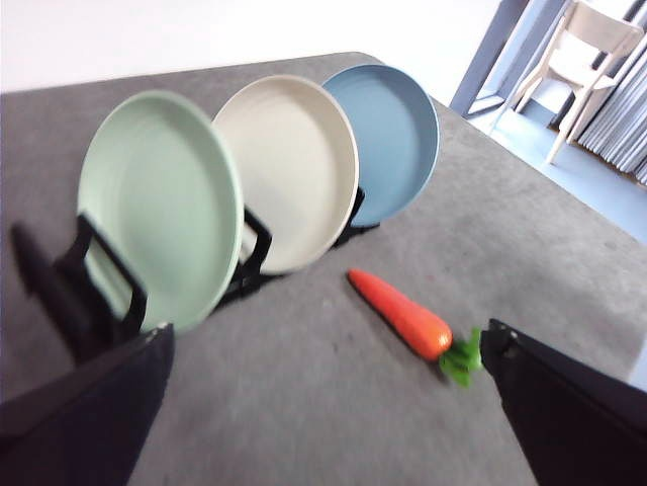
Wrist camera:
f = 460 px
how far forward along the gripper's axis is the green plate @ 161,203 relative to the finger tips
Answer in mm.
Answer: Approximately 289 mm
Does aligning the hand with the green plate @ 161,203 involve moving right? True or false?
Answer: False
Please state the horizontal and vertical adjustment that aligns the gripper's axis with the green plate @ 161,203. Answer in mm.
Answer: 154 mm left, then 40 mm down
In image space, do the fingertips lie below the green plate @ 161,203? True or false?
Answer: True
